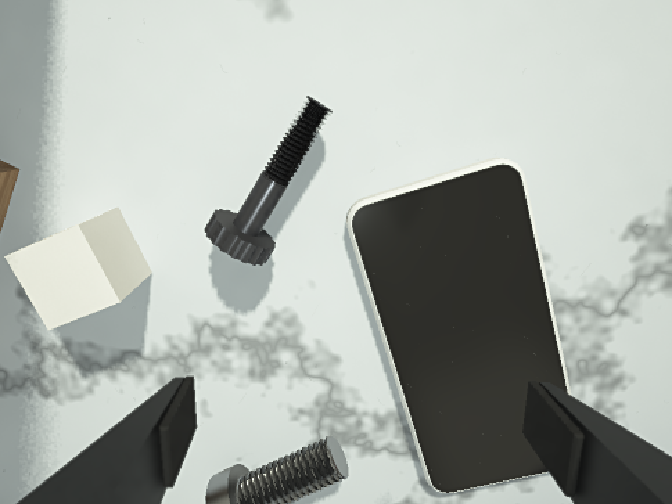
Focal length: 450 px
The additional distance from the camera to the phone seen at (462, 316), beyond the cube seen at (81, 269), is 1.4 inches.
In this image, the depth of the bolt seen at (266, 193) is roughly 6.7 inches.
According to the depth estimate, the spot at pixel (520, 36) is 6.9 inches from the camera.
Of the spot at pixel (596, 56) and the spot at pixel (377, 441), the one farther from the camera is the spot at pixel (377, 441).
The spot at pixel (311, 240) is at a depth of 7.8 inches.
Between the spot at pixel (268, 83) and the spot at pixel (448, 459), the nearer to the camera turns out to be the spot at pixel (268, 83).
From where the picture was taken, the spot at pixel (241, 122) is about 7.2 inches away.
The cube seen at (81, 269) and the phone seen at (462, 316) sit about 6.2 inches from each other.
